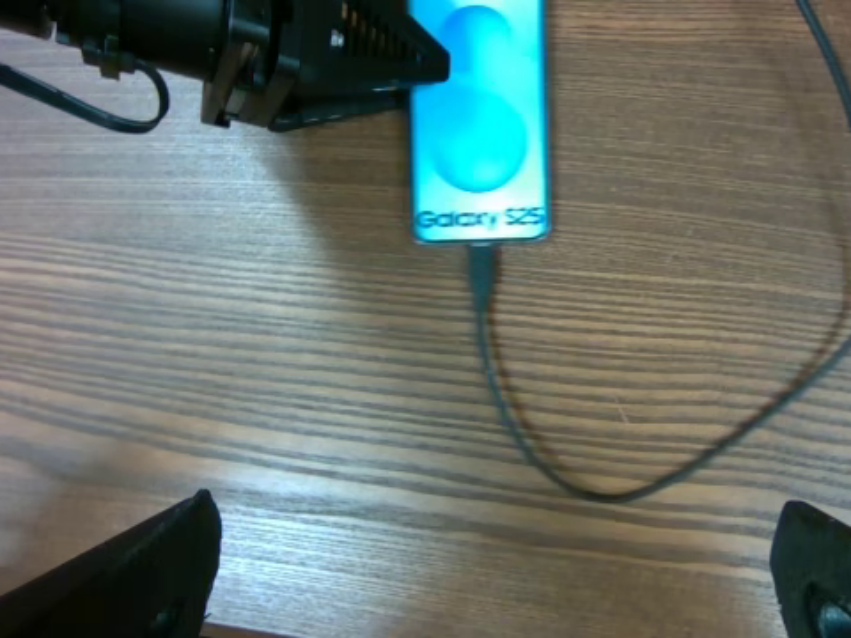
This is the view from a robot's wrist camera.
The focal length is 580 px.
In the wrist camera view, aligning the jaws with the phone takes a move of 0.4 inches left and 1.7 inches up.
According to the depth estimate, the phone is 11.3 inches from the camera.
